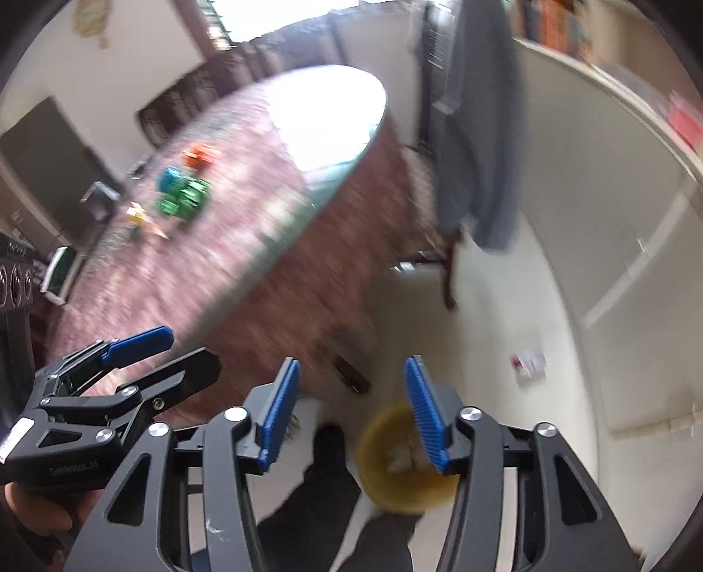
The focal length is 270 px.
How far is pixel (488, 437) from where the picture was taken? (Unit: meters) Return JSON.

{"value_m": 0.062}

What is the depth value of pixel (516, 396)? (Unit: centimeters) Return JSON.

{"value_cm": 73.1}

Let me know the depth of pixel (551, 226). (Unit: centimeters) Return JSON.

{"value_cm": 81.0}

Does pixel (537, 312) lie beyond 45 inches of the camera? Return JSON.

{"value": false}

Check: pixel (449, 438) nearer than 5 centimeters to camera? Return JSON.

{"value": false}

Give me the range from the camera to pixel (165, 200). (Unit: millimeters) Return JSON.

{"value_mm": 304}

